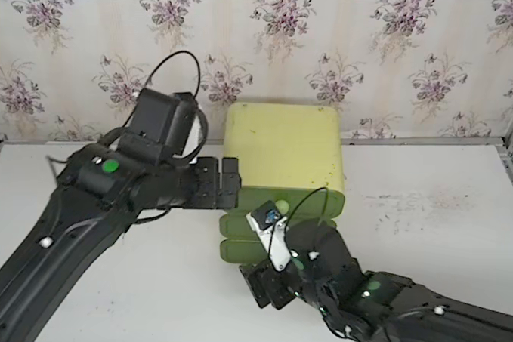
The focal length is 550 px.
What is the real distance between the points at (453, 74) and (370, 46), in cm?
20.3
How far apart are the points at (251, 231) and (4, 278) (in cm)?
38.0
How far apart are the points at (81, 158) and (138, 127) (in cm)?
7.4
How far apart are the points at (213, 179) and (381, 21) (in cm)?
58.2
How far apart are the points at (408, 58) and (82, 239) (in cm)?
86.1
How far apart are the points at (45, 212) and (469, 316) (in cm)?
42.1
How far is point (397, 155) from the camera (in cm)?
122.5
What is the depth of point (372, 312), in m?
0.613
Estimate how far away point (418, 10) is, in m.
1.046
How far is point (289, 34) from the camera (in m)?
1.081
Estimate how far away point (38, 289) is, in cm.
46.4
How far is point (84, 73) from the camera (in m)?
1.115
